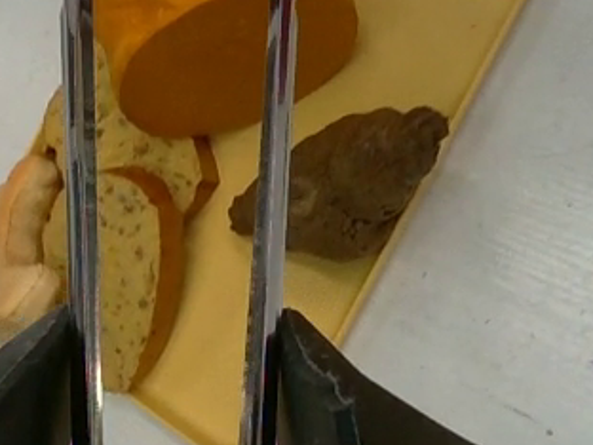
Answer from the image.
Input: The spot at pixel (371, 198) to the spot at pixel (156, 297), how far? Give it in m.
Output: Best guess: 0.119 m.
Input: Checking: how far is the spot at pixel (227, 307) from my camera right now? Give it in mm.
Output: I'd say 384 mm.
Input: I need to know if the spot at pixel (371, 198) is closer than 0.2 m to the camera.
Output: No.
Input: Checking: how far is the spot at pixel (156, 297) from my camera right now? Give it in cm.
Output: Its depth is about 35.7 cm.
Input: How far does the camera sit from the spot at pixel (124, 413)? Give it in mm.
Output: Looks like 395 mm.
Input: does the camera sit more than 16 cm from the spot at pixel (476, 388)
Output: Yes.
